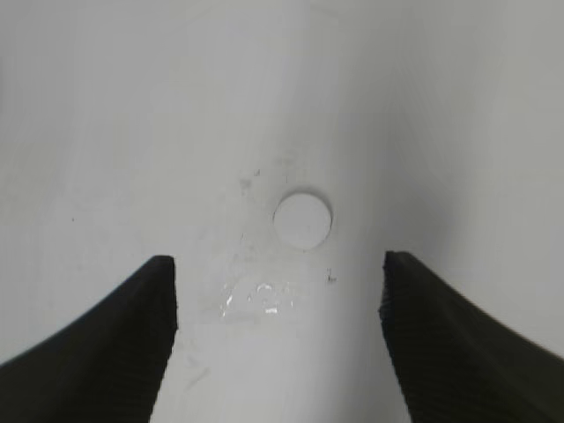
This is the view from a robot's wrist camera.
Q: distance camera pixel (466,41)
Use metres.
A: 0.302 metres, roughly.
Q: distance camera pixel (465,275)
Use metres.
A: 0.288 metres, roughly.
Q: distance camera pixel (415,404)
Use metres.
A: 0.099 metres, roughly.
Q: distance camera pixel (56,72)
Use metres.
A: 0.331 metres, roughly.
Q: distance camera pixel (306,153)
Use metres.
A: 0.306 metres, roughly.
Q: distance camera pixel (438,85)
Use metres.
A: 0.301 metres, roughly.
